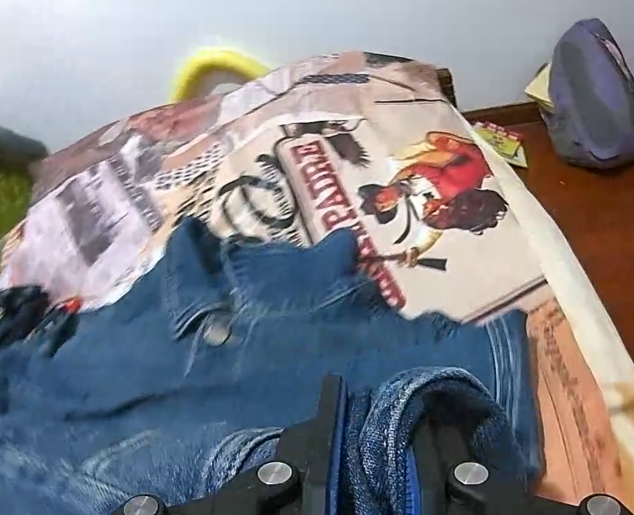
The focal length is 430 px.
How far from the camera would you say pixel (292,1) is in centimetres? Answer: approx. 115.2 centimetres
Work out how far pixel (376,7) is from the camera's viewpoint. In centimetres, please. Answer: approx. 114.6 centimetres
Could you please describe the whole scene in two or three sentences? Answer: A black two-jawed gripper holds a fold of a blue denim garment with a collar and a button, which is spread over a surface covered in fabric printed with vintage-style pictures and lettering. Behind it are a pale wall and a curved yellow object. A bag and some papers rest on the reddish-brown floor to the right.
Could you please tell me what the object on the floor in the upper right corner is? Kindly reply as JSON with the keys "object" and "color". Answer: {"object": "backpack", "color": "grayish purple"}
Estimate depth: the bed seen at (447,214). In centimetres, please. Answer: approx. 41.6 centimetres
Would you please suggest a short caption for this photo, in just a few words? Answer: Gripper holding a denim garment
